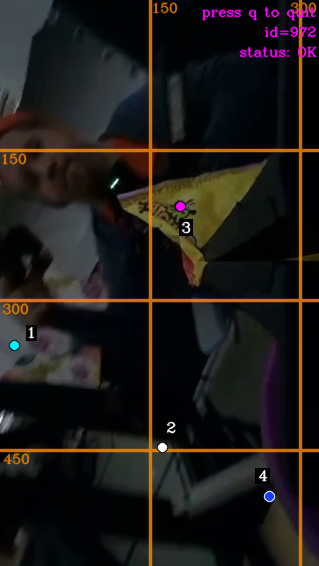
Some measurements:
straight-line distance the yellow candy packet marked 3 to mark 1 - 232 centimetres.
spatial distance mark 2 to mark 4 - 266 centimetres.
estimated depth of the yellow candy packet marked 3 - 12 centimetres.
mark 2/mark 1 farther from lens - Mark 2.
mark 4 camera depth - 35 centimetres.
